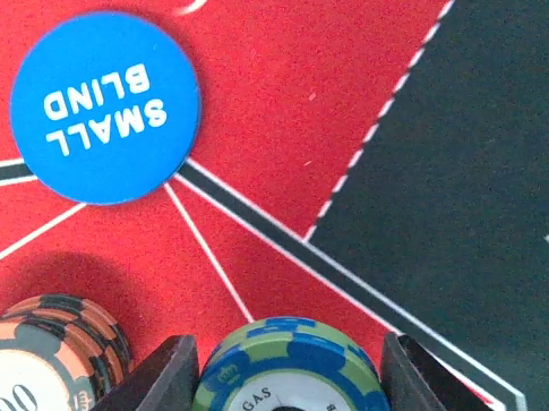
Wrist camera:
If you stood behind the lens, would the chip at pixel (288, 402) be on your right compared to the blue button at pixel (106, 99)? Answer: yes
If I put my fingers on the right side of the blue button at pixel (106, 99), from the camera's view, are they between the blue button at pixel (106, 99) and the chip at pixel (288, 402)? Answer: yes
